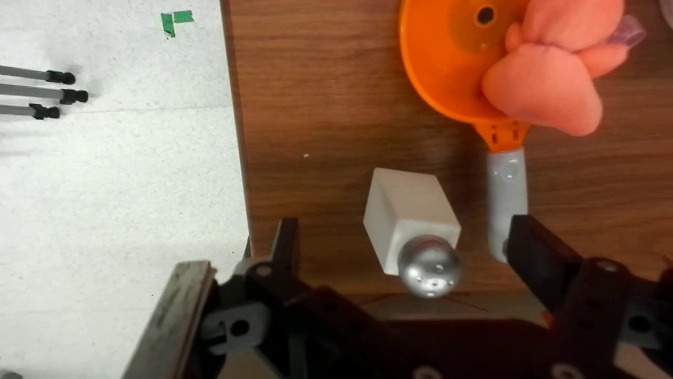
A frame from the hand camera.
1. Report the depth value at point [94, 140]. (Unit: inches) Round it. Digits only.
38
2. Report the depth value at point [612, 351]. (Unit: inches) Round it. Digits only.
3
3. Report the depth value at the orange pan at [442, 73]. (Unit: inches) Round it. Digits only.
7
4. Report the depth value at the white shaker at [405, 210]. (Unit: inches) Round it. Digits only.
7
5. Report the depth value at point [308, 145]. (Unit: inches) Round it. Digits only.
8
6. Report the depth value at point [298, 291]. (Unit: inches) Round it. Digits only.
4
